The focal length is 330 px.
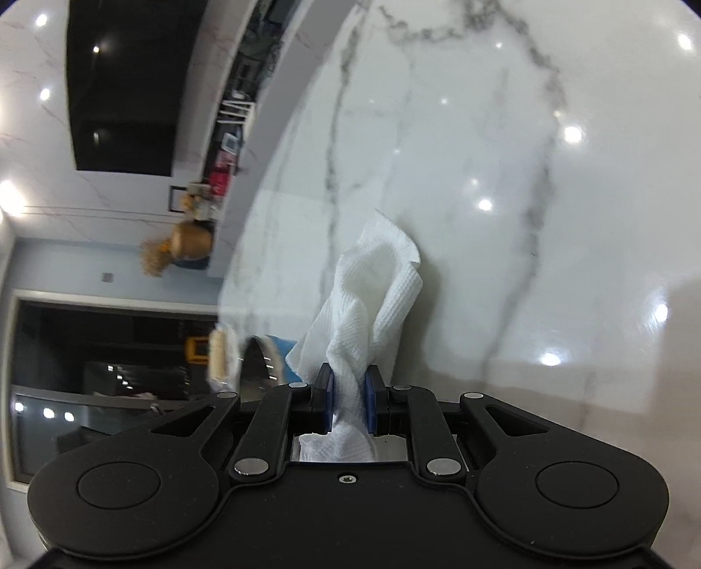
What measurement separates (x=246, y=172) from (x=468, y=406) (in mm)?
1789

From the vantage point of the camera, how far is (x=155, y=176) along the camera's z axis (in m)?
1.761

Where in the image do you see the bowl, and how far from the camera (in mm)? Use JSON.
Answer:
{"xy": [274, 350], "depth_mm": 174}

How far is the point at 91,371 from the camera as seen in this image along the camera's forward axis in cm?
233.6

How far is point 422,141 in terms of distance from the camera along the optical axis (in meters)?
0.170

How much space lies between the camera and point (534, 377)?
0.106m

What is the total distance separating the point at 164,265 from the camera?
239.1 cm

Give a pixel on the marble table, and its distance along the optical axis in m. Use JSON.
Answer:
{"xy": [482, 174], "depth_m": 0.133}

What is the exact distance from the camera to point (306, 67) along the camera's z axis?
1.093m

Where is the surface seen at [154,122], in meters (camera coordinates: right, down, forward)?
(-1.009, -0.896, 1.300)

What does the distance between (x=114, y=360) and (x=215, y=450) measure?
10.858 feet

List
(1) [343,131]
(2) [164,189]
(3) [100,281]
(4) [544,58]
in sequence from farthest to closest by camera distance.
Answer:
(3) [100,281] → (2) [164,189] → (1) [343,131] → (4) [544,58]

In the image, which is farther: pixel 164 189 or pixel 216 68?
pixel 164 189

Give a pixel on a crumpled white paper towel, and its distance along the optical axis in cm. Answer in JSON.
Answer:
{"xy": [373, 288], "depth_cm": 14.7}

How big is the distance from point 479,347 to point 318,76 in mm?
371

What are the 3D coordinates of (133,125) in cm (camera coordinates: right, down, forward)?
(-113.5, -89.2, 127.1)

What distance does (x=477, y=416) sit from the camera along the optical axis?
7.5 centimetres

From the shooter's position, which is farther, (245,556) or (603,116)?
(603,116)

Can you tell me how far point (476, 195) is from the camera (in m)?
0.136

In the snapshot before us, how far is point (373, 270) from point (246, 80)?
1649 mm
